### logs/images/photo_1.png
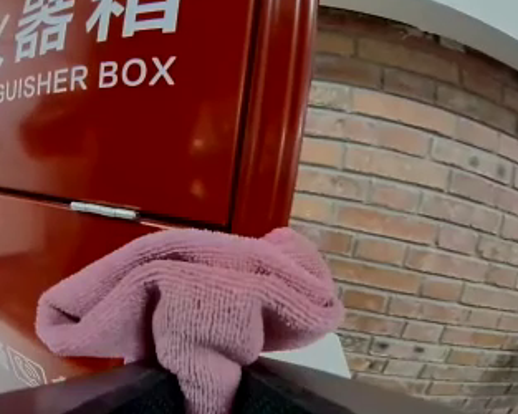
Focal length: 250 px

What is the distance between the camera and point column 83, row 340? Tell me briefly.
Maybe 6.6 centimeters.

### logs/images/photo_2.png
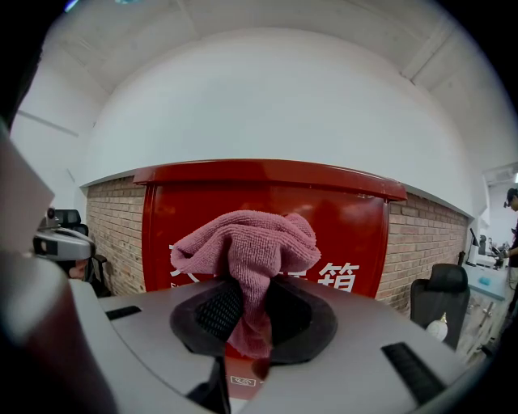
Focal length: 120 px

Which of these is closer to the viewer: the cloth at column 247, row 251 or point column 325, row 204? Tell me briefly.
Looks like the cloth at column 247, row 251.

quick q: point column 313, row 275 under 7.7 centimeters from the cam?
nope

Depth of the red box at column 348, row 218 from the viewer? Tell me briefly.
10.7 centimeters, roughly.

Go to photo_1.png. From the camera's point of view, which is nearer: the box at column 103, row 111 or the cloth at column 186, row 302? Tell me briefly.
That's the cloth.

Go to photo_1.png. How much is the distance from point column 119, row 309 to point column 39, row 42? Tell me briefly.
Around 13.7 centimeters.

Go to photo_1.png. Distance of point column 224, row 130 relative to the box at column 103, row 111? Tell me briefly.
About 5.4 centimeters apart.

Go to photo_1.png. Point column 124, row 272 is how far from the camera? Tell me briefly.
Approximately 7.6 centimeters.

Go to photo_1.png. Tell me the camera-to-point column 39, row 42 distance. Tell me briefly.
About 8.6 centimeters.

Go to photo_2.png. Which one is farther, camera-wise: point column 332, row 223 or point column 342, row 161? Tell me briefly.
Looks like point column 342, row 161.

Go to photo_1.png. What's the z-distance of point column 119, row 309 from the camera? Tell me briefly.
About 6.9 centimeters from the camera.

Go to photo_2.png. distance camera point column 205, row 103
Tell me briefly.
Close to 25.3 centimeters.

